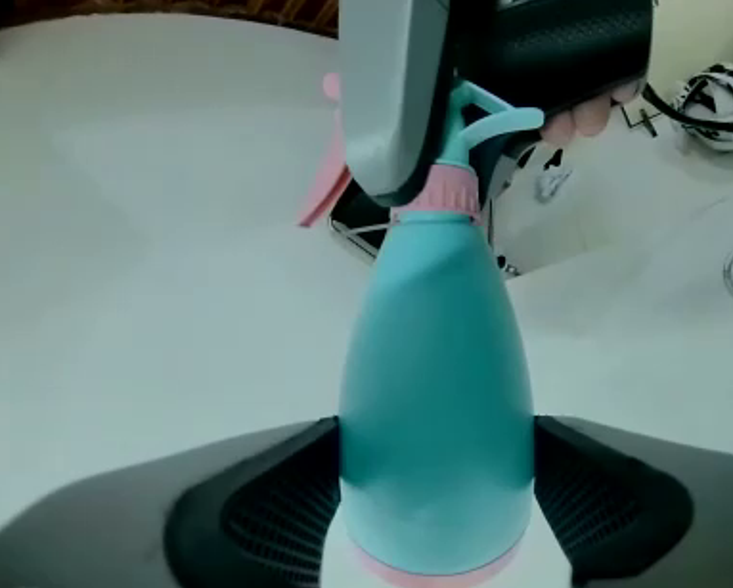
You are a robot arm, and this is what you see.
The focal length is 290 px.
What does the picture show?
A gripper holds a teal spray bottle with a pink collar above a pale surface, with another dark gripper-like device and some fingers near the top.
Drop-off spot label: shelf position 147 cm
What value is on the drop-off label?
The drop-off label says 147 cm.
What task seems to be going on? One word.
Grasping
So how far away from us is the point at 284,104 in this picture? (Unit: millimeters)
1424
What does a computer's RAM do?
Holds data temporarily while in use
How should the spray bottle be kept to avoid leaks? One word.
Upright
